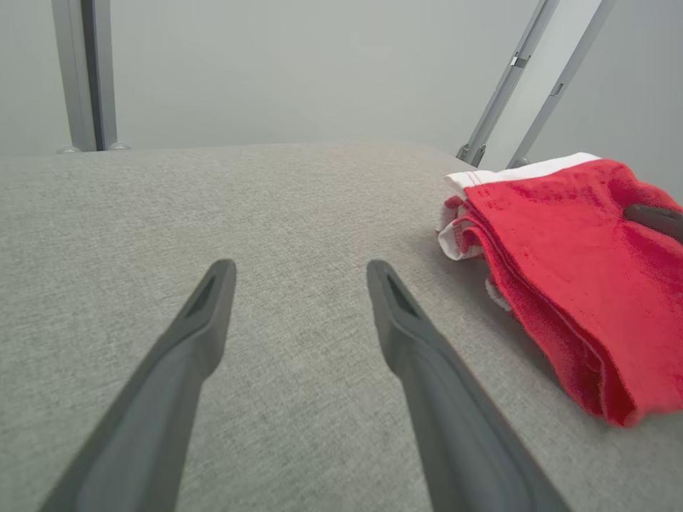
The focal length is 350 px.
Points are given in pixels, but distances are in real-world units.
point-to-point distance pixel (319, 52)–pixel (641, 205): 0.58 metres
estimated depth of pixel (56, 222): 0.17 metres
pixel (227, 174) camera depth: 0.26 metres
